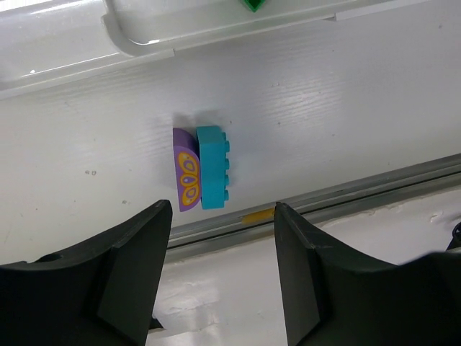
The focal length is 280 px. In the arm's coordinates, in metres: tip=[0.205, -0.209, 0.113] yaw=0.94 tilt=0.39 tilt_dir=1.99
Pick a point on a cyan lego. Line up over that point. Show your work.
Cyan lego: at (213, 145)
Going straight down, the gripper lands at: (203, 146)
Offset right in the picture ≈ 0.008 m
Offset up in the picture ≈ 0.001 m
Picture right, in the arm's axes = (cos(yaw), sin(yaw)) = (cos(0.94), sin(0.94)) = (0.590, 0.808)
Picture up, in the arm's axes = (-sin(yaw), cos(yaw)) = (-0.808, 0.590)
Move = offset right × picture right + offset up × picture up = 0.008 × (0.590, 0.808) + 0.001 × (-0.808, 0.590) = (0.004, 0.007) m
Target = tip + move = (0.205, -0.209) + (0.004, 0.007) = (0.209, -0.202) m
Distance to move = √(0.004² + 0.007²) = 0.008 m
Lined up already (within 0.02 m)? 0.008 < 0.02, so yes
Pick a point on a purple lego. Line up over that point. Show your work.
Purple lego: at (184, 143)
Going straight down, the gripper lands at: (203, 146)
Offset right in the picture ≈ -0.013 m
Offset up in the picture ≈ 0.001 m
Picture right, in the arm's axes = (cos(yaw), sin(yaw)) = (cos(0.94), sin(0.94)) = (0.590, 0.808)
Picture up, in the arm's axes = (-sin(yaw), cos(yaw)) = (-0.808, 0.590)
Move = offset right × picture right + offset up × picture up = -0.013 × (0.590, 0.808) + 0.001 × (-0.808, 0.590) = (-0.008, -0.010) m
Target = tip + move = (0.205, -0.209) + (-0.008, -0.010) = (0.197, -0.219) m
Distance to move = √((-0.008)² + (-0.010)²) = 0.013 m
Lined up already (within 0.02 m)? 0.013 < 0.02, so yes
